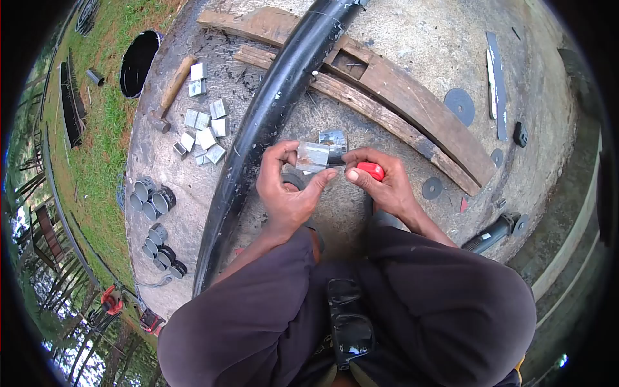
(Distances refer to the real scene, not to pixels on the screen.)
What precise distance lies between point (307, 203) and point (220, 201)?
0.189 meters

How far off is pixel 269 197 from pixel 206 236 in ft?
0.831

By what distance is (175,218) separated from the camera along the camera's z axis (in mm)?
522

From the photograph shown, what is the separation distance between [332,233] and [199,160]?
0.383 meters

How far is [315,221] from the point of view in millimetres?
492

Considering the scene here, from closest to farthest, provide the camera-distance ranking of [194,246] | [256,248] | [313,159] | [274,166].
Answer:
[274,166], [313,159], [256,248], [194,246]

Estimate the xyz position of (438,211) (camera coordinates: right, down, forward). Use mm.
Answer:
(347, 42, 450)

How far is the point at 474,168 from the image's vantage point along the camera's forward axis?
331 millimetres

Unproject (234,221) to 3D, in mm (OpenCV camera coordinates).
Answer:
(-154, 53, 388)

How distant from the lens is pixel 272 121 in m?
0.283

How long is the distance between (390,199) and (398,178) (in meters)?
0.031

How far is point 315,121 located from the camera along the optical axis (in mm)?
393

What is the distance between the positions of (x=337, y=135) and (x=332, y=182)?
12.7cm

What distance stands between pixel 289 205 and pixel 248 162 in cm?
11.3

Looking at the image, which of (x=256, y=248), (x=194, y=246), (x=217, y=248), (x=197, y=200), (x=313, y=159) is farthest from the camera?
(x=194, y=246)

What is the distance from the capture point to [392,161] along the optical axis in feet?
0.830

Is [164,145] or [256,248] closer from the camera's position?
[256,248]

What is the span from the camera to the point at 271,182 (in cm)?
24.3

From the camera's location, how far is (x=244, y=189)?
0.344 m

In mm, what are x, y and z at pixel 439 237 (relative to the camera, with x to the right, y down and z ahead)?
(210, 67, 265)

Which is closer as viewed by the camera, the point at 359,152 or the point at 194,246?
the point at 359,152

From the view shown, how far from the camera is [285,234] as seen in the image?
0.286 m

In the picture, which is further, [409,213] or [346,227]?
[346,227]
